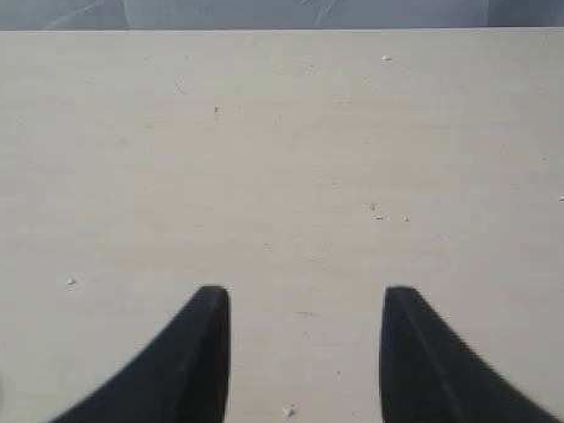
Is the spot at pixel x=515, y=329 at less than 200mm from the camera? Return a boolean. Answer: false
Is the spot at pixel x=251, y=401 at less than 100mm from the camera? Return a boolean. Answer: false
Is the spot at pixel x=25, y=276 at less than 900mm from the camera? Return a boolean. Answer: true
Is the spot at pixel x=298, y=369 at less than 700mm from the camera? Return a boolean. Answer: true
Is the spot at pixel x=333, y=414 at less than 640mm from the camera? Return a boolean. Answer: true
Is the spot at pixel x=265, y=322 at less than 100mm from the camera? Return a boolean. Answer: false
